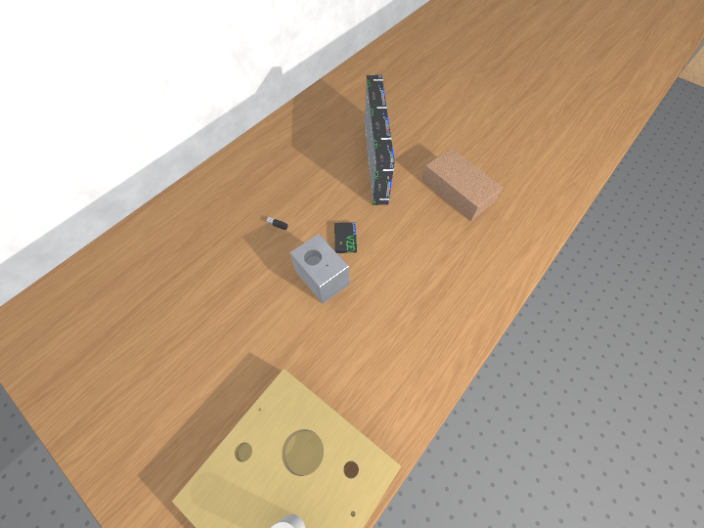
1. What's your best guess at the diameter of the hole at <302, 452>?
5 cm.
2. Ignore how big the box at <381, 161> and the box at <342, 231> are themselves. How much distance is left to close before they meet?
5 cm.
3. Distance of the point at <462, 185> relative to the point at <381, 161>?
16 cm.
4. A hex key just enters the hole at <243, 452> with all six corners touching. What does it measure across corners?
2 cm.
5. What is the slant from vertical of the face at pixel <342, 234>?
90°.
